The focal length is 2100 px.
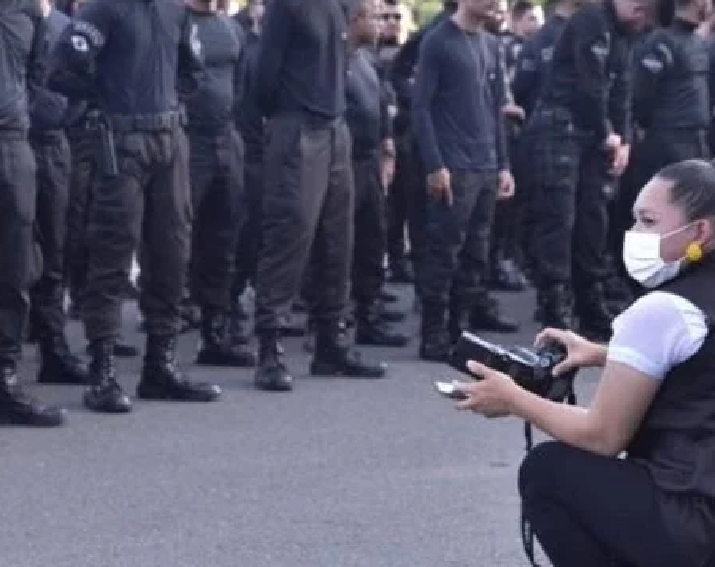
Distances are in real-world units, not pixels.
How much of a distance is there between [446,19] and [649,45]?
1.47 meters

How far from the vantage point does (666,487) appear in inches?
197

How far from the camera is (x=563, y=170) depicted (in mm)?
10846

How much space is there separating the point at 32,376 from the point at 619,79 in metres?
3.41

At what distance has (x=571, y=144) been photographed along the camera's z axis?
35.7 ft

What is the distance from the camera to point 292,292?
9.62 meters

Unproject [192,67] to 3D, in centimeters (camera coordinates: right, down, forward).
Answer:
(-72, -94, 914)

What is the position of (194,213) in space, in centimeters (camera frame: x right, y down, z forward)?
(-80, -35, 1030)

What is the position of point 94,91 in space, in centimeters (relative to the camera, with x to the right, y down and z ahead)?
(-110, -80, 878)

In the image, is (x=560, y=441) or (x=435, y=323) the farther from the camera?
(x=435, y=323)

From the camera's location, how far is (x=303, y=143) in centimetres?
946

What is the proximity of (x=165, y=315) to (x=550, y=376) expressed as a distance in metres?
4.04

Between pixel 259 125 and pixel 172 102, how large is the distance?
2402 millimetres

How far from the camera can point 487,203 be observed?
10.6 metres

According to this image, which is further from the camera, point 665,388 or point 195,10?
point 195,10

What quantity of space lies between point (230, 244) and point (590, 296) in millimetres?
2103

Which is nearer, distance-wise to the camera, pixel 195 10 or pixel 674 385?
pixel 674 385

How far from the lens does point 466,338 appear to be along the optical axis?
524cm

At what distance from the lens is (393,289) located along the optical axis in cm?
1375

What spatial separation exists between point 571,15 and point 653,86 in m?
0.64

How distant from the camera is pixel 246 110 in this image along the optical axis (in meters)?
11.4
